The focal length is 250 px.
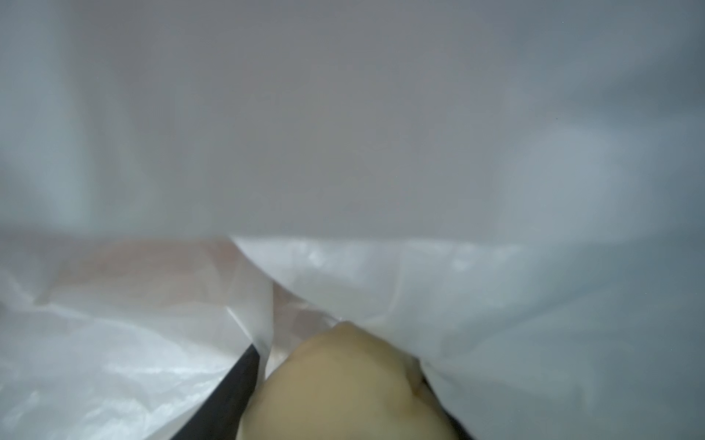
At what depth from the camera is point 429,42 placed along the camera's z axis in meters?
0.15

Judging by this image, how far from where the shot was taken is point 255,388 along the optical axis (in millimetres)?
84

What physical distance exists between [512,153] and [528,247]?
0.05 metres

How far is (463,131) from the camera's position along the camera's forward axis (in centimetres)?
14.0

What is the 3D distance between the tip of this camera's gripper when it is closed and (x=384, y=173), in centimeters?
10.1

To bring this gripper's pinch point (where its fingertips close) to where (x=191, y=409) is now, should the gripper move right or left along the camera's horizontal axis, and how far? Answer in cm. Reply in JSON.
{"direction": "left", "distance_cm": 8.0}

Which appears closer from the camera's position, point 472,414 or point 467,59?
point 472,414

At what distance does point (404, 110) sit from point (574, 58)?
83 mm

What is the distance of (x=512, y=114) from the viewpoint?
0.428 feet

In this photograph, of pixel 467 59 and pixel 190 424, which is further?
pixel 467 59

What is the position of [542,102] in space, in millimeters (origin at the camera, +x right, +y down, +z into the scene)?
(100, -54, 125)

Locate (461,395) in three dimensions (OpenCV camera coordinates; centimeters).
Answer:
(3.2, 4.6, 6.8)

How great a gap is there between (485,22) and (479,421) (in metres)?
0.17

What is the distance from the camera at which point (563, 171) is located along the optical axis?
122mm

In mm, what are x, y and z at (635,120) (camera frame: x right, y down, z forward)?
(131, -41, 112)

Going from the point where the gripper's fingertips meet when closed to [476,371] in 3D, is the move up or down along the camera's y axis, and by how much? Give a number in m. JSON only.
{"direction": "down", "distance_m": 0.023}

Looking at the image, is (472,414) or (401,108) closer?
(472,414)

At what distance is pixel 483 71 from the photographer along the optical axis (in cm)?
13.6

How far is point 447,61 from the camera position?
144mm

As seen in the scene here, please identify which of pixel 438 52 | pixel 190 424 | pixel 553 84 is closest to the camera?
pixel 190 424

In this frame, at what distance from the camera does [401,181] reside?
0.15 meters

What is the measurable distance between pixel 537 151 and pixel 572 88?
31 millimetres

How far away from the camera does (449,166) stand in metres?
0.14

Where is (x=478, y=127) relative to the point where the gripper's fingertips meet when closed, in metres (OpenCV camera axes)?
(0.073, -0.096, 0.042)

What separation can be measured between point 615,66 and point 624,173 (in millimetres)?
46

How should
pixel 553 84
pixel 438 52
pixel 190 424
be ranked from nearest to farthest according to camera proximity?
1. pixel 190 424
2. pixel 553 84
3. pixel 438 52

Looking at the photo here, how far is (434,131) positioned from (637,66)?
0.09 metres
